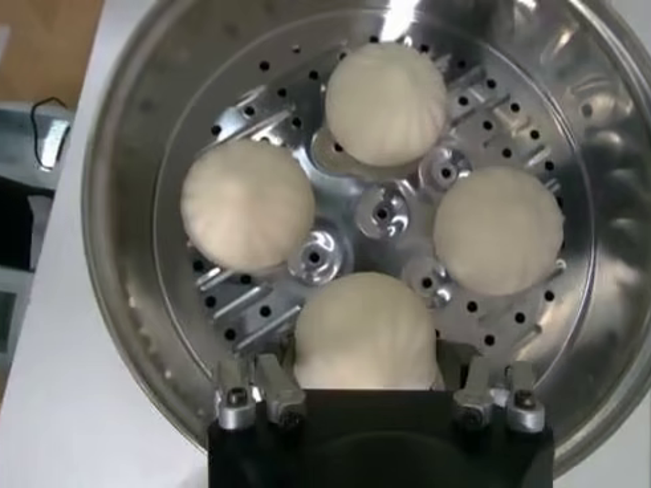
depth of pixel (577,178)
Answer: around 0.283 meters
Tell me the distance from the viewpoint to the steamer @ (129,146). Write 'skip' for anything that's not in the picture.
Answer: around 0.237 meters
